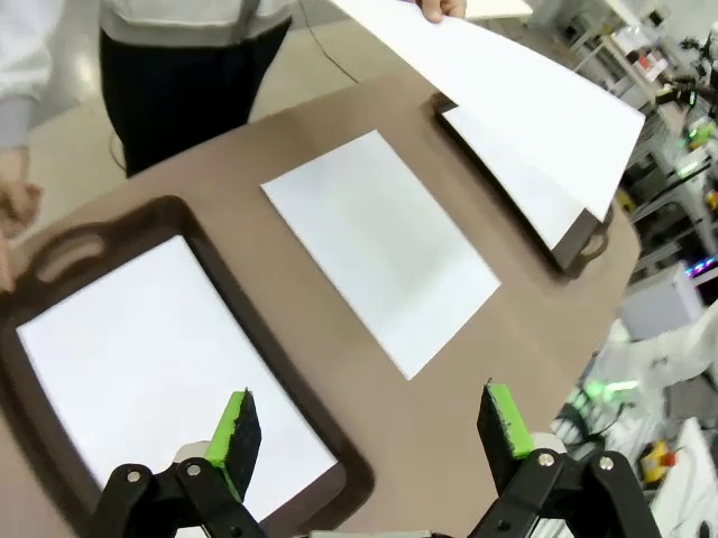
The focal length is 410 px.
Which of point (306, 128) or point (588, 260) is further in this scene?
point (588, 260)

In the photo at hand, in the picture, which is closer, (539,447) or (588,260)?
(539,447)

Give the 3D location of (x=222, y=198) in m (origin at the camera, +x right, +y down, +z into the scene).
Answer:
(-0.159, -0.087, 0.457)

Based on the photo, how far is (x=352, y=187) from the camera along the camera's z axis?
1.738 ft

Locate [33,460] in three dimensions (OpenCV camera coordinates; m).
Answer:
(-0.309, 0.179, 0.265)

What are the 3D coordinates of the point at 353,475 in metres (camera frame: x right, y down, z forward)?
(-0.003, 0.214, 0.390)

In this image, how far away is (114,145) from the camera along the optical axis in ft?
4.388

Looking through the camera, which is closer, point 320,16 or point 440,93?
point 440,93

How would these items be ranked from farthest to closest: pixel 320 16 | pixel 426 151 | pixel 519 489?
pixel 320 16, pixel 426 151, pixel 519 489

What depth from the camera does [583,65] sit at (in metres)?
2.979

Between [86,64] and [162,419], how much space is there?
185.6cm

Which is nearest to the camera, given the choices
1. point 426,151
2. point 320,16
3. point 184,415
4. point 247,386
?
point 184,415

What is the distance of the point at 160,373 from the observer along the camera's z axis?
36.1cm

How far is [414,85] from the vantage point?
2.168 ft

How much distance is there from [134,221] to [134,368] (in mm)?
156

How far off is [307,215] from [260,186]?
69 millimetres

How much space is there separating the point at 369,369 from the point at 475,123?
47.6 cm

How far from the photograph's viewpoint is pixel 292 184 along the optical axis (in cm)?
49.8

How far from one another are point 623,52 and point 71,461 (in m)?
2.330

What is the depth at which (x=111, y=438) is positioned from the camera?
318 millimetres

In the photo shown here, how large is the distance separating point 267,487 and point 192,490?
32.4 centimetres

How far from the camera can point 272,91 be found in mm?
1691

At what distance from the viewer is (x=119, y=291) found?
372 mm
